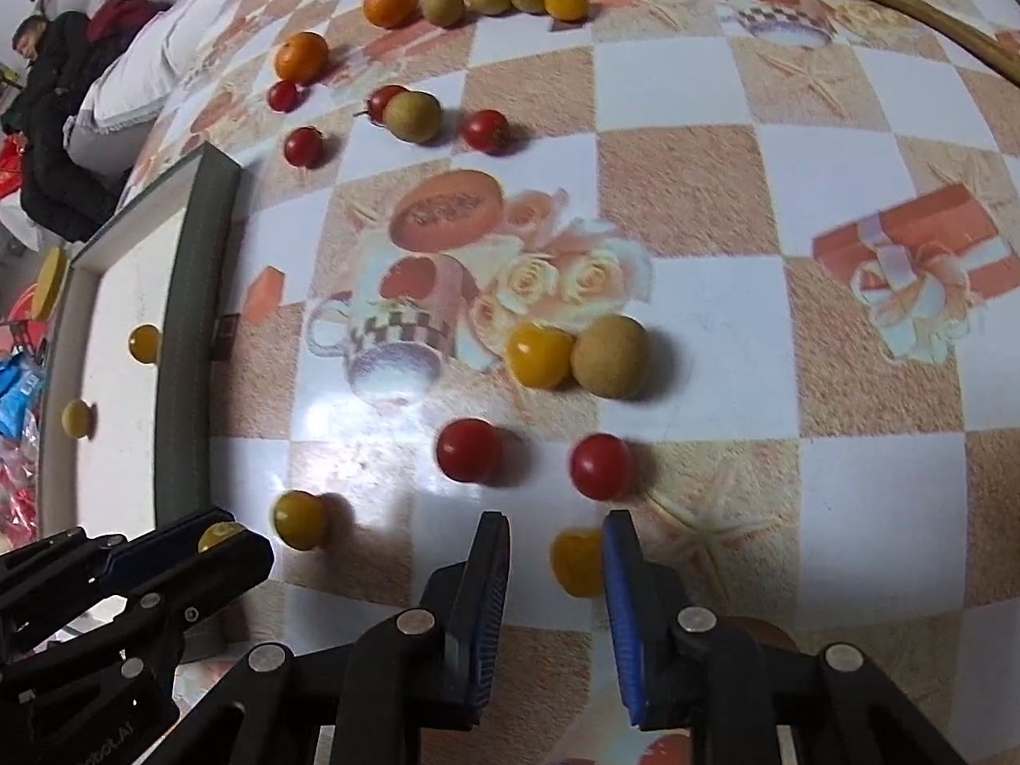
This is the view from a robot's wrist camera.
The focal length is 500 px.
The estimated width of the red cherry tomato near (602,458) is 18 millimetres.
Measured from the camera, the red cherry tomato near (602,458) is 140 millimetres away.
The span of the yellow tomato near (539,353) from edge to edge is 20 millimetres.
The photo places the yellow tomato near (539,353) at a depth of 151 millimetres.
